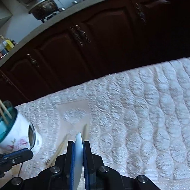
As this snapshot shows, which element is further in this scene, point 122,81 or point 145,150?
point 122,81

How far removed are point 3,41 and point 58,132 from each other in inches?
53.41

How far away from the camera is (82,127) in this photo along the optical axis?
286 mm

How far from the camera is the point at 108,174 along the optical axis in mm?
68

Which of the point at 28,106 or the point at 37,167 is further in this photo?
the point at 28,106

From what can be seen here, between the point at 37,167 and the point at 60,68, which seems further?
the point at 60,68

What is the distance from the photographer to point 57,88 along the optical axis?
1.058 m

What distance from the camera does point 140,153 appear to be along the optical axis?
19.4cm

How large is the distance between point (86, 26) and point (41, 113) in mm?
612

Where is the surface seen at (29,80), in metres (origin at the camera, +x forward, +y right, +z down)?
(1.000, -0.572, -0.144)

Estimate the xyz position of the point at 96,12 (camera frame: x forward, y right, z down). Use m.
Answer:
(0.633, 0.031, -0.503)

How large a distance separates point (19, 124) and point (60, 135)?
10.8 centimetres

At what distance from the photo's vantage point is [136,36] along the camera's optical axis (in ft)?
2.356

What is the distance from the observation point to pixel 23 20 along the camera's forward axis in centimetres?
107.6

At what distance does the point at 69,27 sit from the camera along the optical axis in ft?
2.308

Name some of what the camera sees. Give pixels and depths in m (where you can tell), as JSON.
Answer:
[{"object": "pale countertop", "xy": [26, 40], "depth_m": 0.733}, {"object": "cup", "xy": [13, 129], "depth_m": 0.228}, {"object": "stove", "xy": [47, 19]}, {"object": "tablecloth", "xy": [155, 121], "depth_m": 0.219}, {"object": "white plastic spoon", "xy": [78, 151], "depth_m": 0.107}]

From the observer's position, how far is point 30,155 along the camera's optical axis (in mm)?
167

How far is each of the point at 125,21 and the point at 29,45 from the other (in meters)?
0.675
